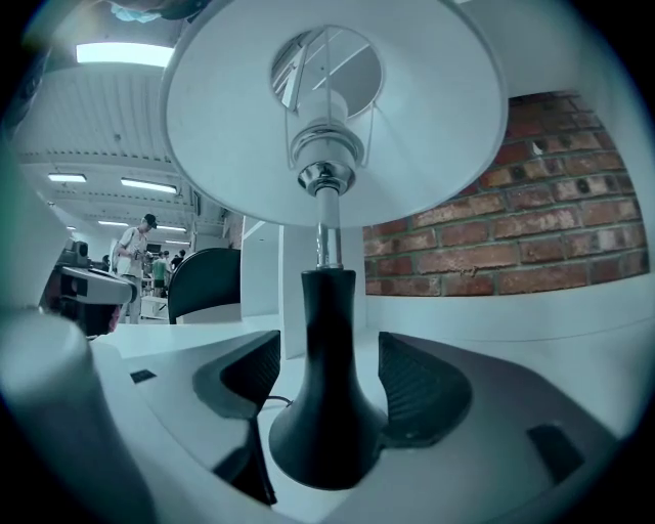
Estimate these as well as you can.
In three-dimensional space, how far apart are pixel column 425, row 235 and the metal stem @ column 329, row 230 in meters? 0.346 meters
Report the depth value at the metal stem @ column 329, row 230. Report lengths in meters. 0.105 meters
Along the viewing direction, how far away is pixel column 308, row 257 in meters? 0.259 meters
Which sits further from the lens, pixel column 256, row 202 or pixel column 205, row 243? Pixel column 205, row 243
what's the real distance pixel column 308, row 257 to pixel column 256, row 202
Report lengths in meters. 0.141 meters
